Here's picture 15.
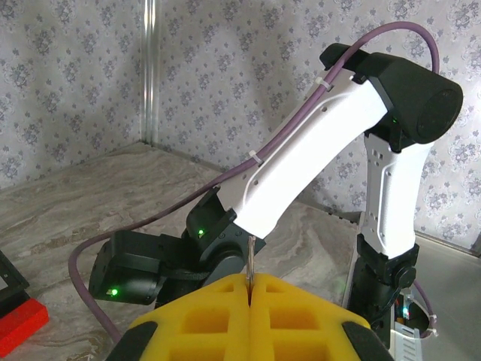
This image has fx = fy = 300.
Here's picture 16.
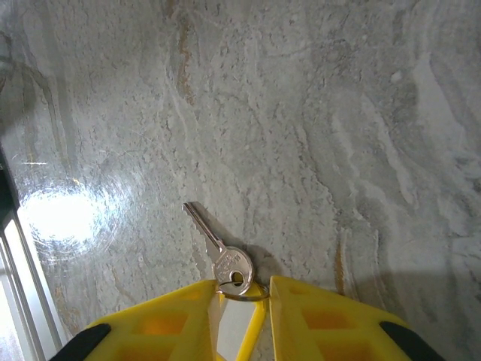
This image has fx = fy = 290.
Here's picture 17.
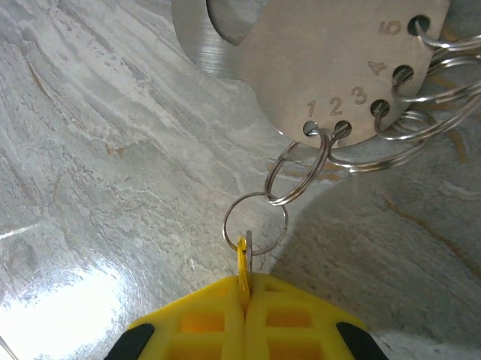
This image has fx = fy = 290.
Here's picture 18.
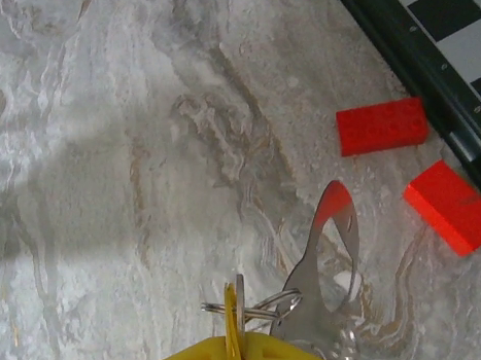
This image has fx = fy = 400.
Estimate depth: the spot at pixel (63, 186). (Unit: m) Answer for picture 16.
0.175 meters
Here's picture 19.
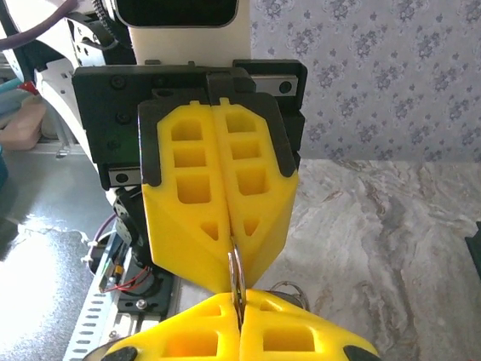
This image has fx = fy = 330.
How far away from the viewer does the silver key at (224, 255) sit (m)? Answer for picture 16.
0.111 meters
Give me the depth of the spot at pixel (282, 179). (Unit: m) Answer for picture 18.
0.334 meters
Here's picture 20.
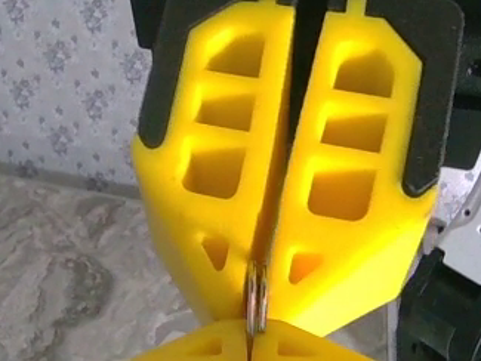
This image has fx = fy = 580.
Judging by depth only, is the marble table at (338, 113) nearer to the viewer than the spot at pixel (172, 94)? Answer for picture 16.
yes
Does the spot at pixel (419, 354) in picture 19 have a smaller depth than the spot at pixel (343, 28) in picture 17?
no
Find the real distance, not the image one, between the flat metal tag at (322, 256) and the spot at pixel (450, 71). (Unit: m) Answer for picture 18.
0.161 meters
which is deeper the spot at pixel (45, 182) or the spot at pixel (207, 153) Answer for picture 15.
the spot at pixel (207, 153)
